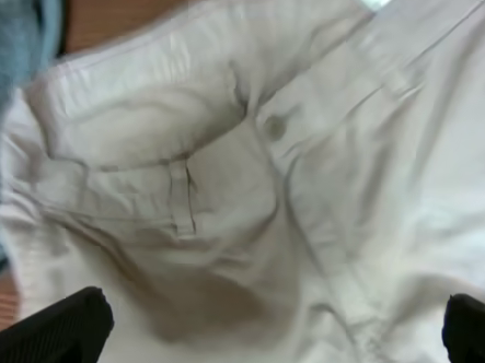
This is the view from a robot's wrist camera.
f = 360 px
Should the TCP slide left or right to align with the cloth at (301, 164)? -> Right
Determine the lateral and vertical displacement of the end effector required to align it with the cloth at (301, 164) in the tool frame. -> Right 1.8cm, down 3.0cm
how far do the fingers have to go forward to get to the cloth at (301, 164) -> 16.4cm
